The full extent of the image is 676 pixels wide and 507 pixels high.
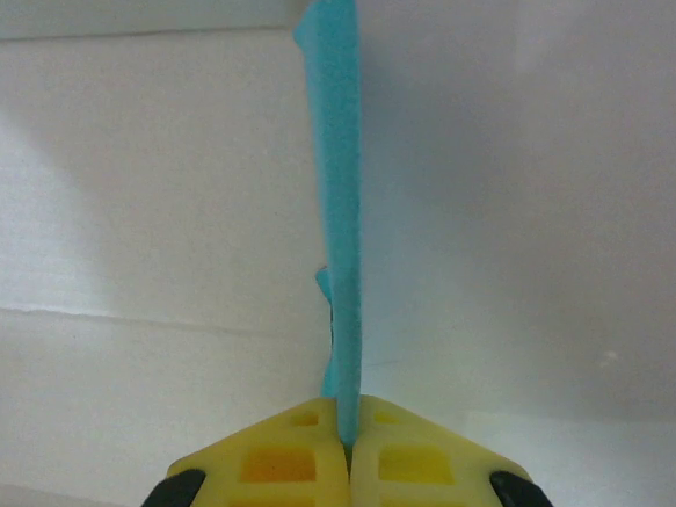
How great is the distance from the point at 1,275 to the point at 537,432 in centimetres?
13.4

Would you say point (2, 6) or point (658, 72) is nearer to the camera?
point (658, 72)

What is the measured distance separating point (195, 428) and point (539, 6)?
0.12m

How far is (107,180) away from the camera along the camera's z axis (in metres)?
0.10

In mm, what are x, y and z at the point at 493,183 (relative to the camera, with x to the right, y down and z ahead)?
(30, -13, 86)

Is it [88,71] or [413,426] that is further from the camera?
[88,71]

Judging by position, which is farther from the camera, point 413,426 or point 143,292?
point 143,292

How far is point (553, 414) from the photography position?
0.310 ft

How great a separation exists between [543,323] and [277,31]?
0.254 feet

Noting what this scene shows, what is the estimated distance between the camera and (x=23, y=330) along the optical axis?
118mm

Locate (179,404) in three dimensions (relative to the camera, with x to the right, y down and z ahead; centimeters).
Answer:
(-4.0, 3.8, 11.4)

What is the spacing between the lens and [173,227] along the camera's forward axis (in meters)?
0.10

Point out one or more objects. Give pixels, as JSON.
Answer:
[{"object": "upright blue wall", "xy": [341, 211]}]

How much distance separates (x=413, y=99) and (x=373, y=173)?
1.6 centimetres

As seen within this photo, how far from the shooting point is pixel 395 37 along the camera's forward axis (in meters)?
0.08

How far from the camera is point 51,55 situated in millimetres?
98

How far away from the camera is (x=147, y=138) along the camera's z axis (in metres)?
0.10

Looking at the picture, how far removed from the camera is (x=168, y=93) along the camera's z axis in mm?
95
